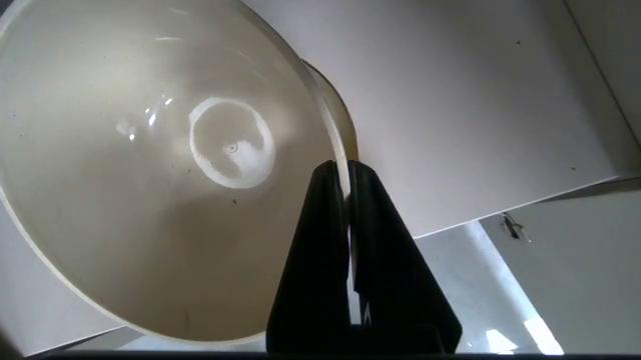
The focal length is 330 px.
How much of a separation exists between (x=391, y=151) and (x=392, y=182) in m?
0.021

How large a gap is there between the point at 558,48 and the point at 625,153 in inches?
2.92

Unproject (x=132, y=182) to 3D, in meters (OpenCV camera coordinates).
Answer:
(-0.105, 0.002, 0.185)

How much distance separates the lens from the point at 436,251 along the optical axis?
59.3 cm

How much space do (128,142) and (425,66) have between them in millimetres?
189

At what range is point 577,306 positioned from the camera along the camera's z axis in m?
0.310

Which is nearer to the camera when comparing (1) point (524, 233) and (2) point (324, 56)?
(2) point (324, 56)

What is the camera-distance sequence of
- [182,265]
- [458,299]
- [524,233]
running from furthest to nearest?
1. [458,299]
2. [524,233]
3. [182,265]

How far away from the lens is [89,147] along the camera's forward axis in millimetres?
172

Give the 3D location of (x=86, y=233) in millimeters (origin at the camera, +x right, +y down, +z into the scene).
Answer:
(-119, 28, 167)

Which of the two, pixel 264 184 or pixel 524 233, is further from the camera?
pixel 524 233

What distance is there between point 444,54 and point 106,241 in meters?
0.230

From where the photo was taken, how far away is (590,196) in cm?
21.9

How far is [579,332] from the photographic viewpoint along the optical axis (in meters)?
0.333

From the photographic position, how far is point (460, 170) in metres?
0.210

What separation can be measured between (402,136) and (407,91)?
3.1cm

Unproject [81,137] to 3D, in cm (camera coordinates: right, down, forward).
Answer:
(-12.3, -2.1, 16.9)

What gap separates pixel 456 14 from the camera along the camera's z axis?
0.216m

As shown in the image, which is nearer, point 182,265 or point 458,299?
point 182,265

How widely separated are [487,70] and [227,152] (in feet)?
0.562

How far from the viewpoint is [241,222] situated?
0.629 ft

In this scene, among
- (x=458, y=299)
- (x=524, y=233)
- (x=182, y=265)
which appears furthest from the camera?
(x=458, y=299)

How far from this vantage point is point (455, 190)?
20.9 centimetres
